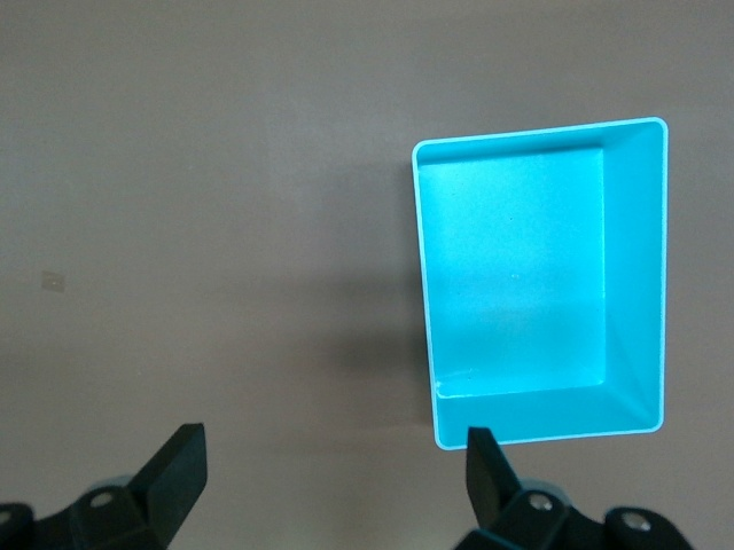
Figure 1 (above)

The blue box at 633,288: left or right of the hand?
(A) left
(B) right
B
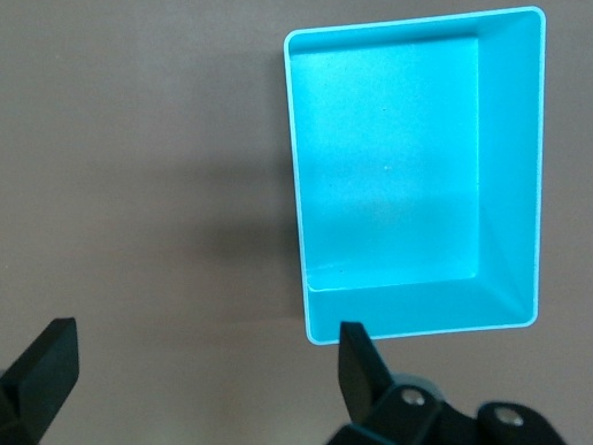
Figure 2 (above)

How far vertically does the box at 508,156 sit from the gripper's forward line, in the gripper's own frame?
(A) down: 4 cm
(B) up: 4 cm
B
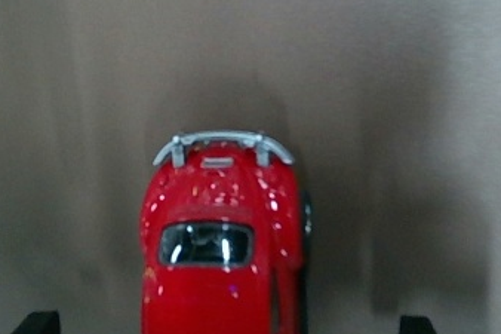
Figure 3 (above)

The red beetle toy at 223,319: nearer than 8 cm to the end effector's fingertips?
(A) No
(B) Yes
B
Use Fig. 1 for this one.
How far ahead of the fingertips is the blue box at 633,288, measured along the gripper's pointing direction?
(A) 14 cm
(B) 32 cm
B
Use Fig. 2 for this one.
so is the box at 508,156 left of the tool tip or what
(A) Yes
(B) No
B
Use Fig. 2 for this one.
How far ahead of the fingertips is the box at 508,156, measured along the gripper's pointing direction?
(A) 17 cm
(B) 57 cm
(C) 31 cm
C
